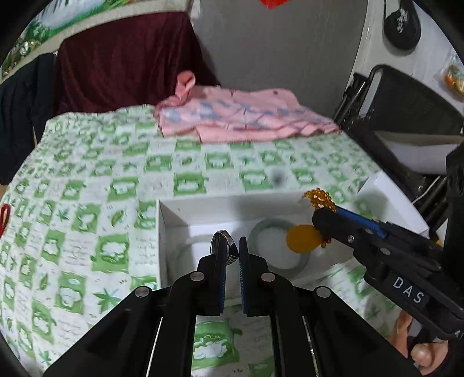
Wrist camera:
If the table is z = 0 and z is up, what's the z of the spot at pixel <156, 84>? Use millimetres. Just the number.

65

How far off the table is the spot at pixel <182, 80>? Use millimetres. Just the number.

71

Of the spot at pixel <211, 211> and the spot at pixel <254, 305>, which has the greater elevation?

spot at pixel <254, 305>

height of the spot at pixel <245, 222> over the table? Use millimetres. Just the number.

0

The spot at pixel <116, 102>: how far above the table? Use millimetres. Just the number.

25

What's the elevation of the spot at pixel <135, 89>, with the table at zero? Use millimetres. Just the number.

55

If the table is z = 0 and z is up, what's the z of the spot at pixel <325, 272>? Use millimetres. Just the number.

0

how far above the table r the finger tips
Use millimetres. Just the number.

46

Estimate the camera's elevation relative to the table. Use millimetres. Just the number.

164

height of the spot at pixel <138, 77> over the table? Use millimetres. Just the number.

90

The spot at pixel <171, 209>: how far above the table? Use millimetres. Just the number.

30

